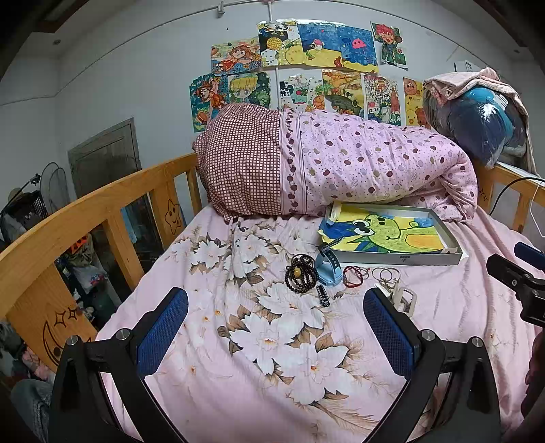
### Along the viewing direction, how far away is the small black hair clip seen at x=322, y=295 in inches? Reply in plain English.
From the viewpoint of this photo, the small black hair clip seen at x=322, y=295 is 14 inches away.

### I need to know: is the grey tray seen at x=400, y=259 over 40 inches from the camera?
Nope.

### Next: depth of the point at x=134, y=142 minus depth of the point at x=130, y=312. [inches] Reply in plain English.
The additional distance from the camera to the point at x=134, y=142, beyond the point at x=130, y=312, is 34 inches.

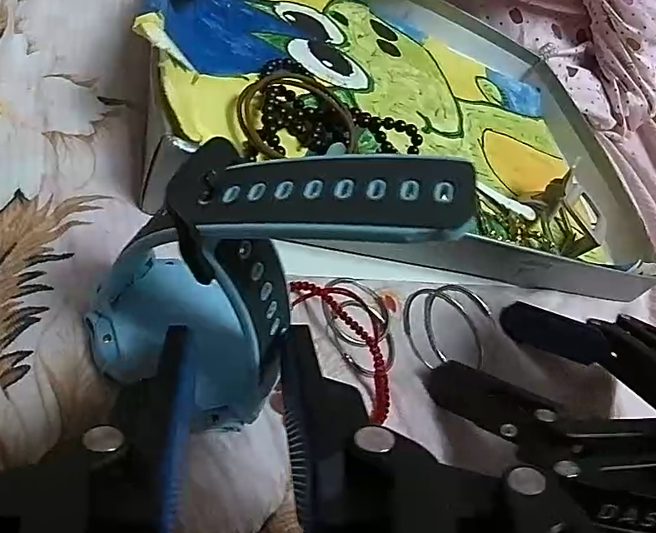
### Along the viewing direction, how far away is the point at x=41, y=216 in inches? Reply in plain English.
From the viewpoint of this photo, the point at x=41, y=216 is 6 inches away.

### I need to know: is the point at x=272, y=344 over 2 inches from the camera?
Yep.

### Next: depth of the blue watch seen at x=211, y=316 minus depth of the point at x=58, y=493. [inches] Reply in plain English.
The additional distance from the camera to the blue watch seen at x=211, y=316, beyond the point at x=58, y=493, is 3 inches.

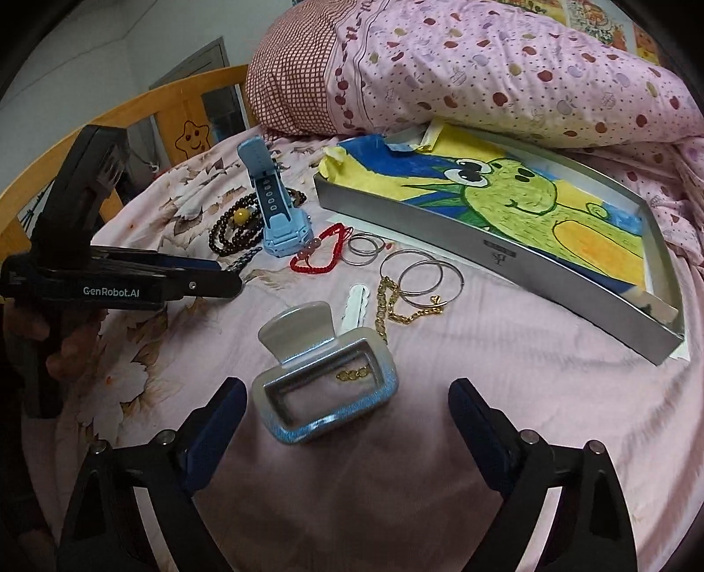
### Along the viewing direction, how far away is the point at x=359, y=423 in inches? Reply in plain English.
From the viewpoint of this photo, the point at x=359, y=423 is 5 inches away.

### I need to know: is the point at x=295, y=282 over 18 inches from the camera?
Nope.

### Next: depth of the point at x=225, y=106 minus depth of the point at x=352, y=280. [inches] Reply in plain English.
The additional distance from the camera to the point at x=225, y=106, beyond the point at x=352, y=280, is 36 inches.

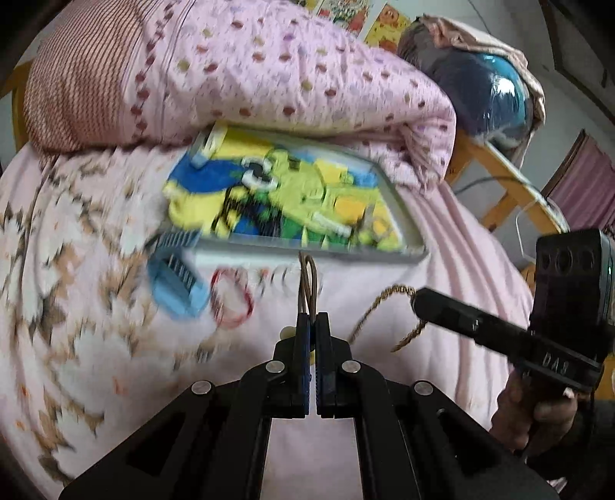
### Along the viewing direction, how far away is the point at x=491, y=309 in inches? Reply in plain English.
From the viewpoint of this photo, the point at x=491, y=309 is 13 inches away.

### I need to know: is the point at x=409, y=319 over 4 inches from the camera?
Yep.

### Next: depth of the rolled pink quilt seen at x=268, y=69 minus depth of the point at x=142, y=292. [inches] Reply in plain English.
The additional distance from the camera to the rolled pink quilt seen at x=268, y=69, beyond the point at x=142, y=292, is 3 inches.

